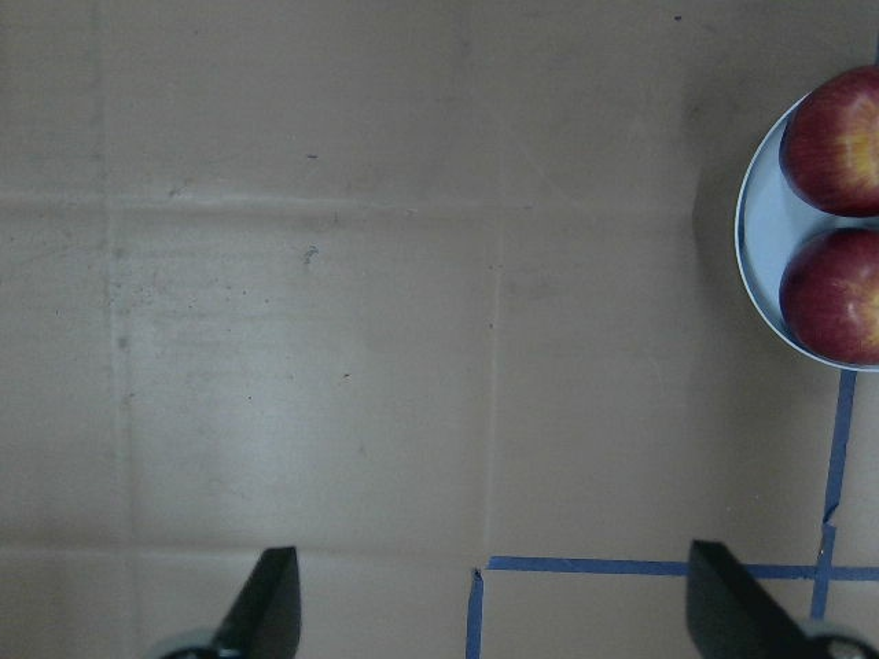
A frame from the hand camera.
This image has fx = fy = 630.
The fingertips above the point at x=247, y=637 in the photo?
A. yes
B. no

A

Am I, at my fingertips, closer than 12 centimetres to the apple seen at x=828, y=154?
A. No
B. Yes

A

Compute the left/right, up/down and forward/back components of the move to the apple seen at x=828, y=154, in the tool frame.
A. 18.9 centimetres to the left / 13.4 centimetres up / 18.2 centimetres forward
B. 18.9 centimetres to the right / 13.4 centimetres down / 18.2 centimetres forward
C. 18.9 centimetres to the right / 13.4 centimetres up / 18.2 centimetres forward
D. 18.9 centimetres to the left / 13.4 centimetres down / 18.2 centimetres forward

C

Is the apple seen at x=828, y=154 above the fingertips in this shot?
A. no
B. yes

B

